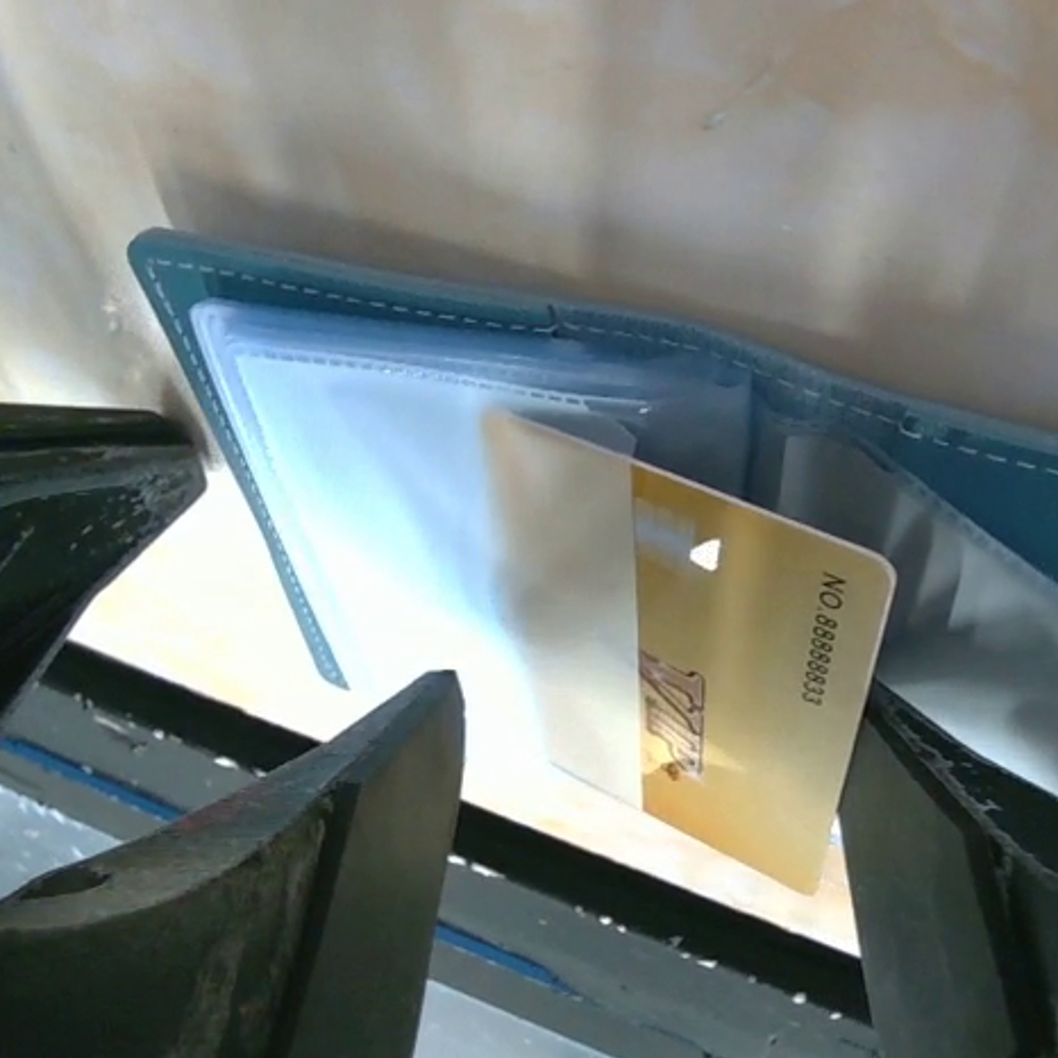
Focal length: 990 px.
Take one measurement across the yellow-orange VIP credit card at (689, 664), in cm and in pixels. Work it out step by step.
True size ~ 5.2 cm
Endpoints: (505, 595), (857, 728)
Size in pixels = sqrt((857 - 505)**2 + (728 - 595)**2) = 376 px
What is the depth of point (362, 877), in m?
0.095
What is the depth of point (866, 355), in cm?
11.0
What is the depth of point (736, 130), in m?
0.097
